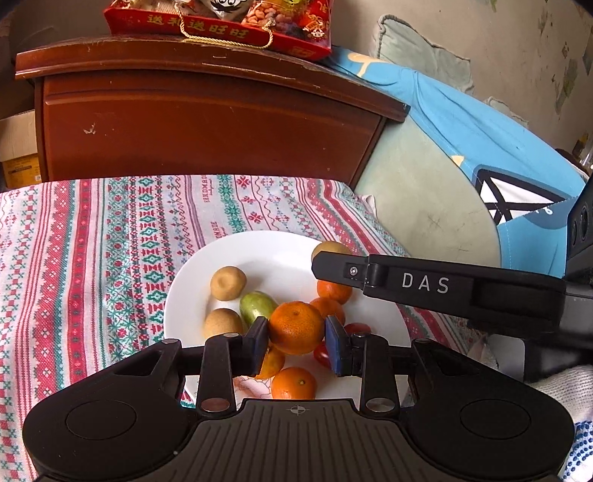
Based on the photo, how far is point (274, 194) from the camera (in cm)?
35.0

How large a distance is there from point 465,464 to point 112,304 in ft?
0.73

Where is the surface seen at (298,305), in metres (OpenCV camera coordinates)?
(0.001, 0.035, 0.150)

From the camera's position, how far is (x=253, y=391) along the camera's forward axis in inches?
6.45

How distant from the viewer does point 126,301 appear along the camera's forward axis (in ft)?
0.60

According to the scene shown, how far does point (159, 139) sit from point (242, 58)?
124mm

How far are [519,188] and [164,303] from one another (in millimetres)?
356

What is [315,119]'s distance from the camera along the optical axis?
1.087 feet

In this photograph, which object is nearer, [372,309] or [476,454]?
[476,454]

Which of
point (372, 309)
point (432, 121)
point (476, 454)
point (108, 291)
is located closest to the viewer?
point (476, 454)

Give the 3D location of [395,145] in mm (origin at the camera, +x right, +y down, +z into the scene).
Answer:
(146, -143, 385)

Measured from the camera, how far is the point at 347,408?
0.188 feet

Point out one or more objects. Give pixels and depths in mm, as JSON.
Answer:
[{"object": "white plate", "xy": [193, 281], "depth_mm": 208}, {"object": "green fruit", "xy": [257, 306], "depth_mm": 191}, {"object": "dark wooden cabinet", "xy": [208, 119], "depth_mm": 278}, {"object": "mandarin", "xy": [296, 326], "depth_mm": 140}, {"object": "patterned cloth", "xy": [91, 240], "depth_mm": 208}]

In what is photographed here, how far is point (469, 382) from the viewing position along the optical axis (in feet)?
0.20

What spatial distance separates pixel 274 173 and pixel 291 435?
13.59 inches

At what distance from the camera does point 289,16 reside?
1.206 feet

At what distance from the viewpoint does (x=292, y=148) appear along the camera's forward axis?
0.35 metres

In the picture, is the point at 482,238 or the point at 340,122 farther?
the point at 340,122
